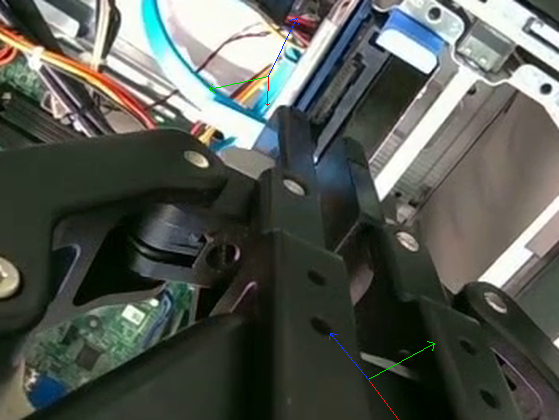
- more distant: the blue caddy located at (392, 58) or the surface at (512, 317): the blue caddy located at (392, 58)
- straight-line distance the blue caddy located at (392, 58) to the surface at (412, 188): 19 cm
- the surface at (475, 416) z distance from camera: 8 cm
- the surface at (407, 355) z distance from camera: 10 cm
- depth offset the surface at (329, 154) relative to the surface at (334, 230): 2 cm
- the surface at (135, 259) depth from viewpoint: 11 cm
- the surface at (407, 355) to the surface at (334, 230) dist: 4 cm
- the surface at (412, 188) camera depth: 35 cm
